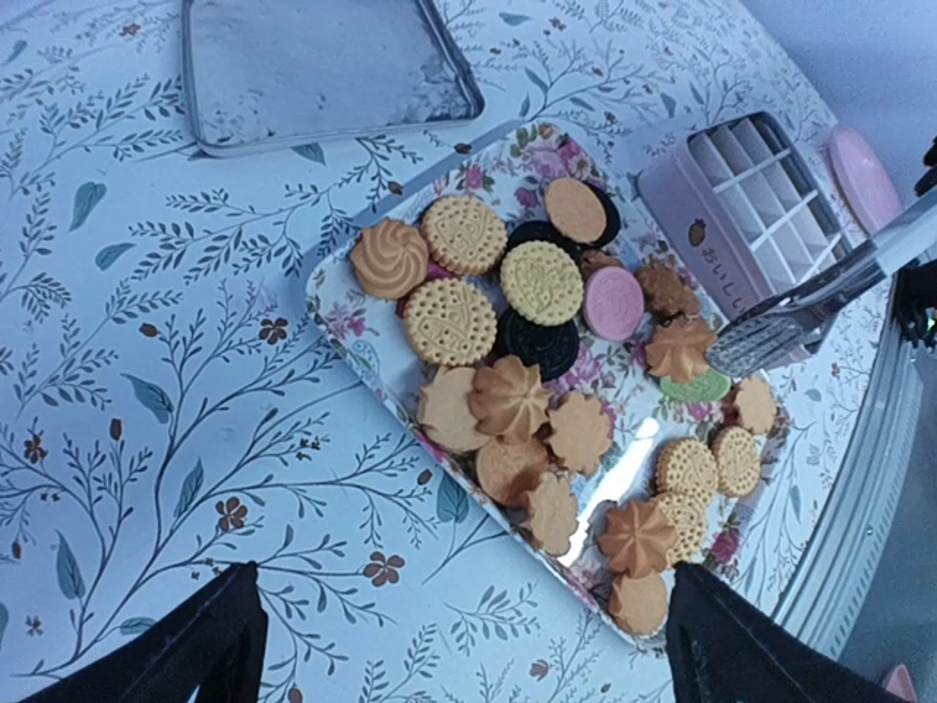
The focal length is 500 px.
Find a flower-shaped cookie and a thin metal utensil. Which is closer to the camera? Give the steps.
Flower-shaped cookie: at (508, 399), depth ~ 23.4 cm
Thin metal utensil: at (792, 318), depth ~ 21.0 cm
Depths: 21.0 < 23.4
Answer: thin metal utensil
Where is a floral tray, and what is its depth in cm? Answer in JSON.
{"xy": [513, 172], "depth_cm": 30.4}
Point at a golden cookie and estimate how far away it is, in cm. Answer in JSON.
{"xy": [542, 281], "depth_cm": 26.0}
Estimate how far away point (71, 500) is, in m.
0.175
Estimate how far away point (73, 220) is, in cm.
20.5
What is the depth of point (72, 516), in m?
0.173
